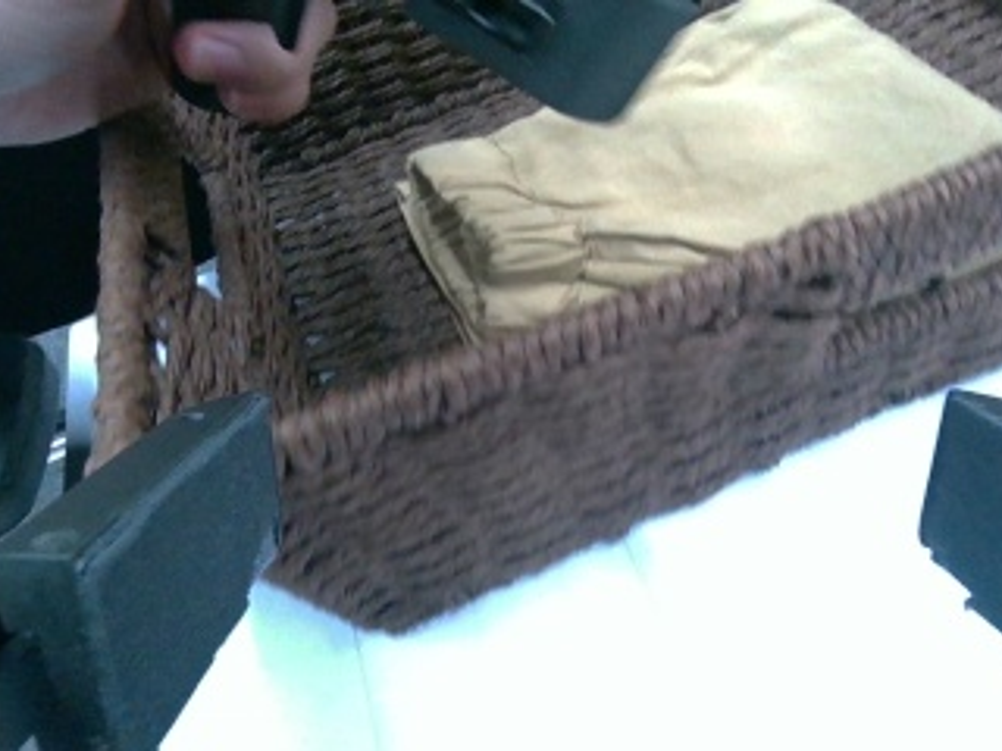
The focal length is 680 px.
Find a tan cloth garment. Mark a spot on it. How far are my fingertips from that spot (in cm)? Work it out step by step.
Where the fingertips would meet: pixel (588, 414), depth ≈ 11.2 cm
Tan cloth garment: pixel (718, 148), depth ≈ 28.1 cm
Ahead = object depth − fingertip depth = 28.1 − 11.2 = 16.9 cm
Right of the fingertips ≈ 6.7 cm
Down from the fingertips ≈ -10.0 cm
Total distance = √(ahead² + right² + down²) = √(16.9² + 6.7² + (-10.0)²) = 20.7 cm
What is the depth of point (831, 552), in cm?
20.7
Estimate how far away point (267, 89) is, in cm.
14.5
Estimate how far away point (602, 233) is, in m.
0.236
